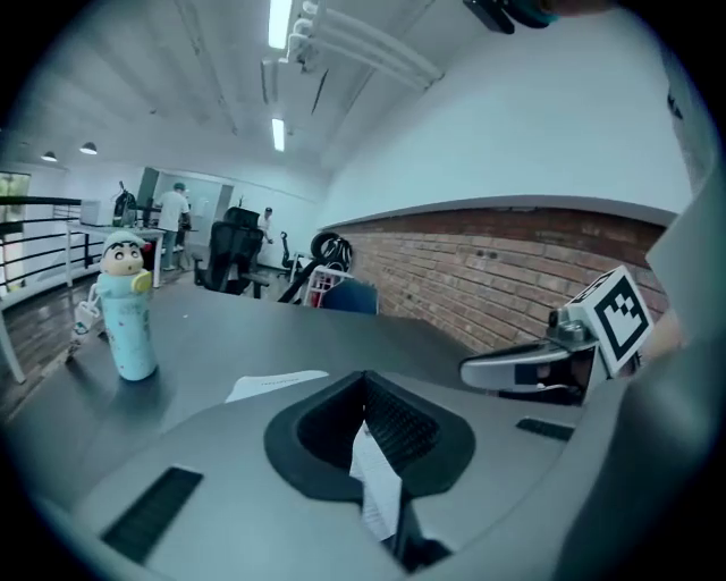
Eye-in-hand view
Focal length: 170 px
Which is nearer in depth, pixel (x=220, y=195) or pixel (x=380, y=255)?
pixel (x=380, y=255)

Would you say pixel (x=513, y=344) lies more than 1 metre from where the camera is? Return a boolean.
false

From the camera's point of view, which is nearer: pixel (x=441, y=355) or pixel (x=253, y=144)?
pixel (x=441, y=355)

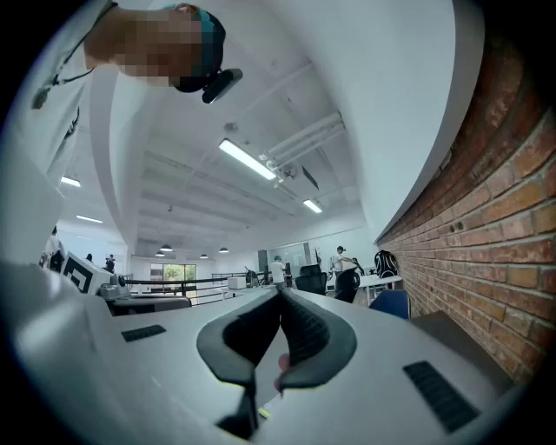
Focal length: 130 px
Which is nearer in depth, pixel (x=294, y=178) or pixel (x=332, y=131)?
pixel (x=332, y=131)

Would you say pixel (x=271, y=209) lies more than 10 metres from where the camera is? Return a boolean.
false

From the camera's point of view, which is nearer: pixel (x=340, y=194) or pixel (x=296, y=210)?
pixel (x=340, y=194)

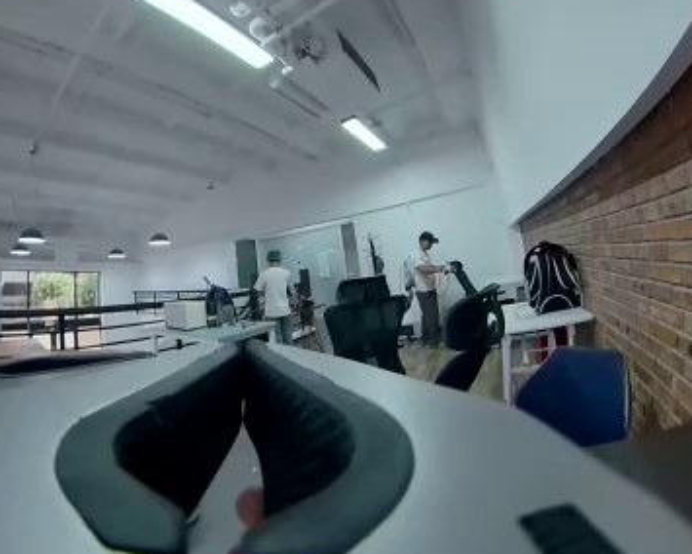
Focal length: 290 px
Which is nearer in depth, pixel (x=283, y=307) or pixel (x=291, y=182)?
pixel (x=283, y=307)

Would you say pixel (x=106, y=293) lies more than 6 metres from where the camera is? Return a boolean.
false

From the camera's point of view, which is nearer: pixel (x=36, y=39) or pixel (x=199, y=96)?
pixel (x=36, y=39)

